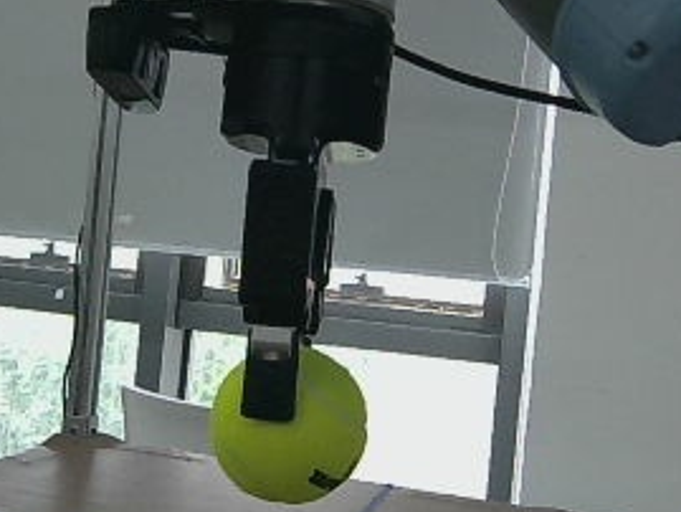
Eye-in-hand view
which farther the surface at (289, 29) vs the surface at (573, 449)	the surface at (573, 449)
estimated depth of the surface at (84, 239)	141.2cm
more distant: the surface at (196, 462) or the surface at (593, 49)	the surface at (196, 462)
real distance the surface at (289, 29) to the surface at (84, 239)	97.7cm
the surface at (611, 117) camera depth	50.1cm
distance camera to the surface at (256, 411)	47.4cm
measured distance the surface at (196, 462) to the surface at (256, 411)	87.4cm
